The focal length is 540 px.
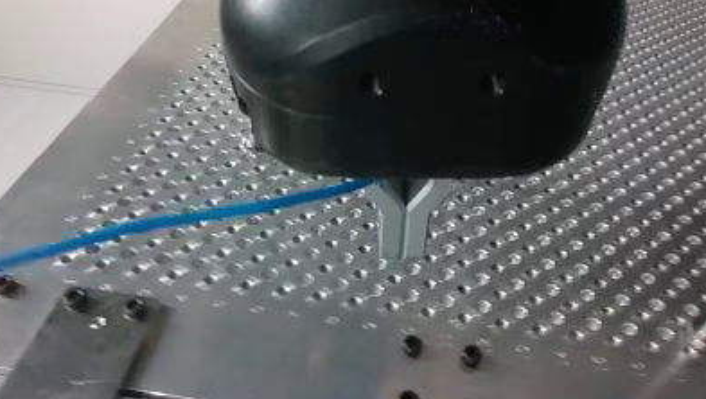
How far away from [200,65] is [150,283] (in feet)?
0.778

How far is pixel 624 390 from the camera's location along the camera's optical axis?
0.267 m

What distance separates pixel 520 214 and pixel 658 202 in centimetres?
10.4

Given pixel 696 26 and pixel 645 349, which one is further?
pixel 696 26

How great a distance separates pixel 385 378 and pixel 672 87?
16.42 inches

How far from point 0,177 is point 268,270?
135.5 centimetres

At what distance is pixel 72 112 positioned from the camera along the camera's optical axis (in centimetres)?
158.3

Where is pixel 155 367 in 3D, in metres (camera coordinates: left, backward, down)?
(0.093, -0.258, 0.079)

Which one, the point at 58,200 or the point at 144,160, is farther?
the point at 144,160

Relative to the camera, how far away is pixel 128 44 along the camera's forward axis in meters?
1.509

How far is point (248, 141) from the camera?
393 millimetres

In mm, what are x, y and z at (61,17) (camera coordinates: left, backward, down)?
(773, -1478, -484)

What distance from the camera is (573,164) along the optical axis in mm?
404

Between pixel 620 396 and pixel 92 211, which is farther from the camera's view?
pixel 92 211

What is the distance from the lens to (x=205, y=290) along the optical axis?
0.964 ft

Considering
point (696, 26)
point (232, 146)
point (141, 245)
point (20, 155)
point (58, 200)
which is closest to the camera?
point (141, 245)

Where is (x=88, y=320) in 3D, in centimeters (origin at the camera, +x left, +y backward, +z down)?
(13.0, -27.1, 6.0)

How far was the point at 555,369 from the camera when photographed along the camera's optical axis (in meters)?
0.273

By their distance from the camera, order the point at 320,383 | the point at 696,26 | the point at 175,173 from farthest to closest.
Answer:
1. the point at 696,26
2. the point at 175,173
3. the point at 320,383

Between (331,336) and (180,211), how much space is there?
0.128 metres

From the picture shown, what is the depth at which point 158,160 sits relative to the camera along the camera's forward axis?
0.371 m

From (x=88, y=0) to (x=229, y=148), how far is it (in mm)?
1298

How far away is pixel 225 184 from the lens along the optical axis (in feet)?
1.177
